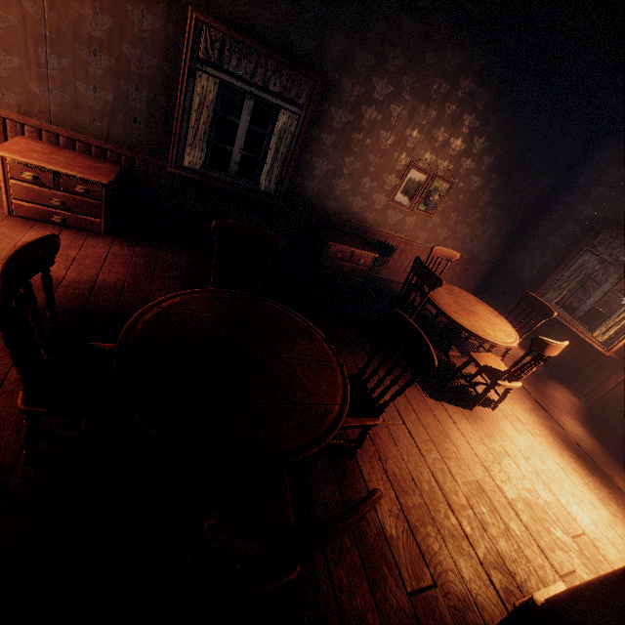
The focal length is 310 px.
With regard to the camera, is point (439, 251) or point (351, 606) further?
point (439, 251)

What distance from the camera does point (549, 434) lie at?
4.07 m

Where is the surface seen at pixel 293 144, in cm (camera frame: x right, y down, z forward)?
(-26, -230, 427)

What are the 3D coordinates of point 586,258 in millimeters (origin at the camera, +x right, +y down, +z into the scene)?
(4790, -948, 5465)

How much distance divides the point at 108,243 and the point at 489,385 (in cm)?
476

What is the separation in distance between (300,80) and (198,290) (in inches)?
127

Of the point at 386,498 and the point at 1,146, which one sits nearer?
the point at 386,498

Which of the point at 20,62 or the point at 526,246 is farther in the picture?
the point at 526,246

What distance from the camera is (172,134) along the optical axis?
3.88 meters

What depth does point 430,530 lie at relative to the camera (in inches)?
93.5

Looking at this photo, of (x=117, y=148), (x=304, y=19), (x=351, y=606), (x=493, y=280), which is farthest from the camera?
(x=493, y=280)

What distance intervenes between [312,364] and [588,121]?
6.76 meters

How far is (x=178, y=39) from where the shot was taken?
11.0 feet

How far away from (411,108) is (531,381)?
15.2 ft

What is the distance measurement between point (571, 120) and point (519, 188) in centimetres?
119

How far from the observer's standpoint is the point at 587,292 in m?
12.2

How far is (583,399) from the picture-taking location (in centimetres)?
524

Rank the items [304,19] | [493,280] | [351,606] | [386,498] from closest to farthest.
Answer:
[351,606]
[386,498]
[304,19]
[493,280]

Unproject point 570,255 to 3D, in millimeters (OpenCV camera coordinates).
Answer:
(4669, -1033, 5648)

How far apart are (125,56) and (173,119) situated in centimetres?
68

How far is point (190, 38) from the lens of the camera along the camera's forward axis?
131 inches

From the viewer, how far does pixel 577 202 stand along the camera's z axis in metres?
5.74

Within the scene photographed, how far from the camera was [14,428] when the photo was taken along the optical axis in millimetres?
1872
